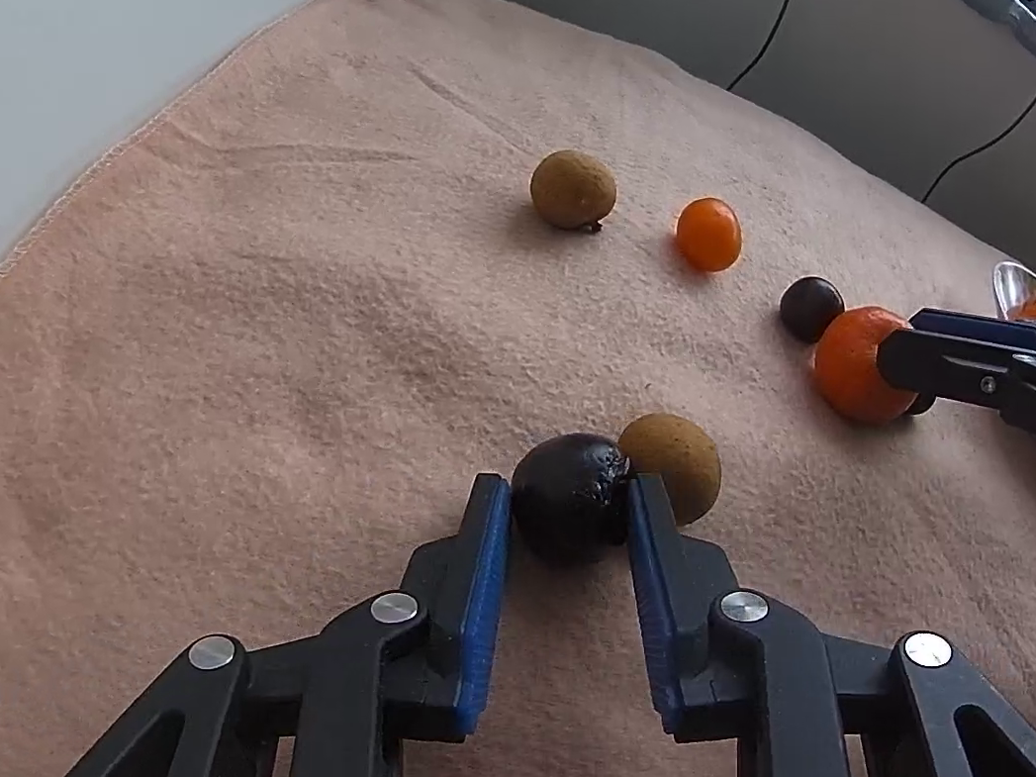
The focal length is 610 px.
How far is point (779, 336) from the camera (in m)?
0.214
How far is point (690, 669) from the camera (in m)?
0.071
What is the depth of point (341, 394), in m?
0.133
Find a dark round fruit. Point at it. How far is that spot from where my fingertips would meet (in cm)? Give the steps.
Where the fingertips would meet: pixel (569, 494), depth ~ 13.1 cm
Dark round fruit: pixel (567, 488), depth ~ 11.7 cm
Forward = object depth - fingertip depth = 11.7 - 13.1 = -1.4 cm
Right of the fingertips ~ 0.0 cm
Down from the fingertips ~ -0.5 cm
Straight-line distance = sqrt(forward**2 + right**2 + down**2) = sqrt((-1.4)**2 + 0.0**2 + (-0.5)**2) = 1.5 cm
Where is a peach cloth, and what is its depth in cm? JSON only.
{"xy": [247, 367], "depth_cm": 12.6}
